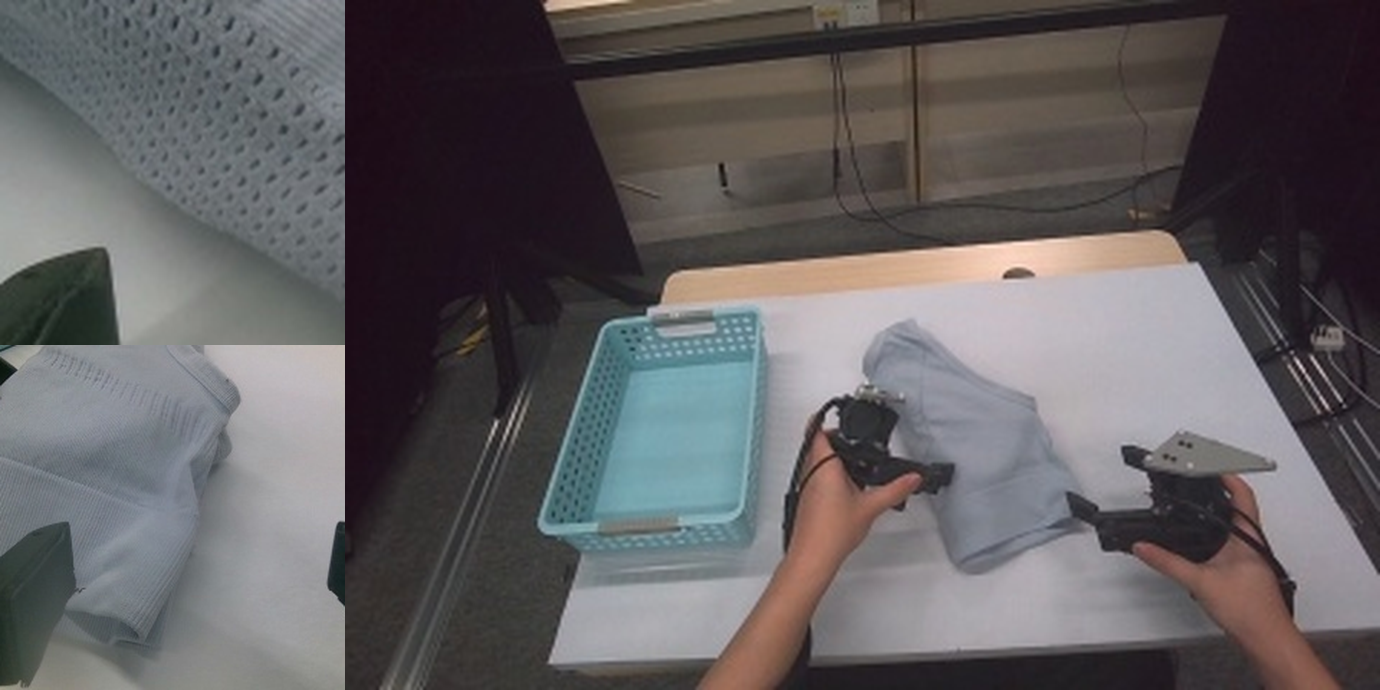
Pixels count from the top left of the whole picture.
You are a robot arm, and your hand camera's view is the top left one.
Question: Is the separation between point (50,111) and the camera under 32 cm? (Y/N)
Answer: Y

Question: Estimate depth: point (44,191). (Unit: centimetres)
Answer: 13.8 cm from the camera.

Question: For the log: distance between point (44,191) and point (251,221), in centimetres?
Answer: 5.8 cm

